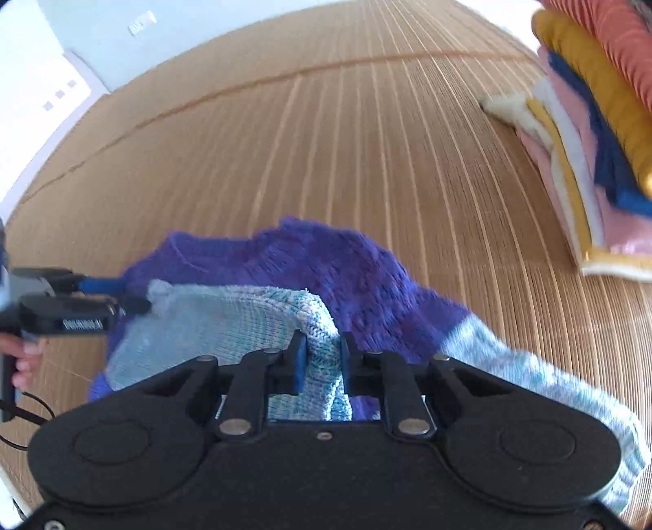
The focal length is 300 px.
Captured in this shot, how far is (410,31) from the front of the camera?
0.49 metres

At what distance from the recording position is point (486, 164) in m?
0.26

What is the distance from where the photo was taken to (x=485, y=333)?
0.18m

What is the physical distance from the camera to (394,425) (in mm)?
58

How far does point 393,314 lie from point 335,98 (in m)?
0.34

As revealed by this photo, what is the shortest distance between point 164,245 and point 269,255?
13.9 centimetres

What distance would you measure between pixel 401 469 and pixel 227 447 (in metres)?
0.03

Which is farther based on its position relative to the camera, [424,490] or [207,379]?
[207,379]

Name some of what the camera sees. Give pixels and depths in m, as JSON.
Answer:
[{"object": "purple sweater", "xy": [346, 273], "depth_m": 0.228}]

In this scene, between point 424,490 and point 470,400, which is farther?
point 470,400

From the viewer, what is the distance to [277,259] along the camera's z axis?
0.823 feet

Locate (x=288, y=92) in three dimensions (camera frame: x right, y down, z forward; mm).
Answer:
(-56, -290, 440)

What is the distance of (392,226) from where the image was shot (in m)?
0.26

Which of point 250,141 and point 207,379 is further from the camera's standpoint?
point 250,141

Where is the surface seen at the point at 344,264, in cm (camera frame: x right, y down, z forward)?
(1.6, -0.4, 23.2)

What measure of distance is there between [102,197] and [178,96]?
335 mm

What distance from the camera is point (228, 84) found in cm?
54.4

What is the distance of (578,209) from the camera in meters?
0.17
